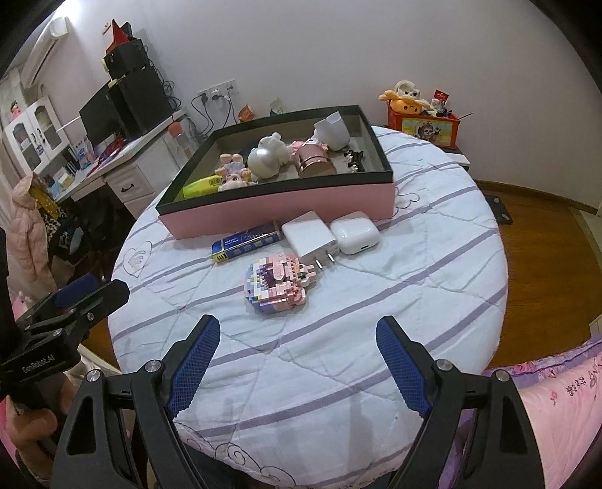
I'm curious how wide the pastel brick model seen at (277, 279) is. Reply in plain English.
To grasp the pastel brick model seen at (277, 279), the gripper must open about 2.5 in.

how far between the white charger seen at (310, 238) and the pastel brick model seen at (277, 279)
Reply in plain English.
Straight-line distance, the white charger seen at (310, 238) to the pastel brick model seen at (277, 279): 2.1 in.

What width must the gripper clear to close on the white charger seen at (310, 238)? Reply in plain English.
Width-wise, the white charger seen at (310, 238) comes in at 1.6 in.

